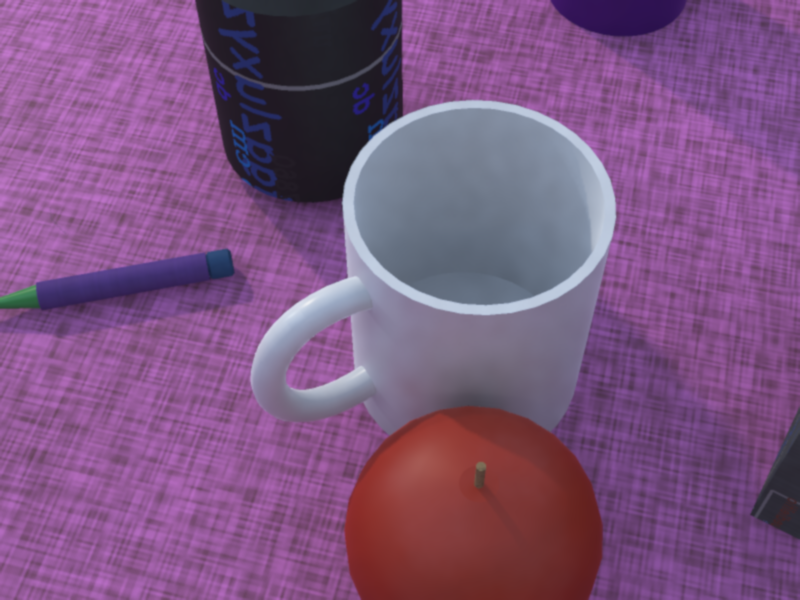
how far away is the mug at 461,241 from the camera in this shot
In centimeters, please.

39.6 centimeters

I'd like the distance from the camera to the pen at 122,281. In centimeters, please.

40.3 centimeters

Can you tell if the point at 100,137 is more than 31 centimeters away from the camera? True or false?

True

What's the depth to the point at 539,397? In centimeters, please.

34.9 centimeters

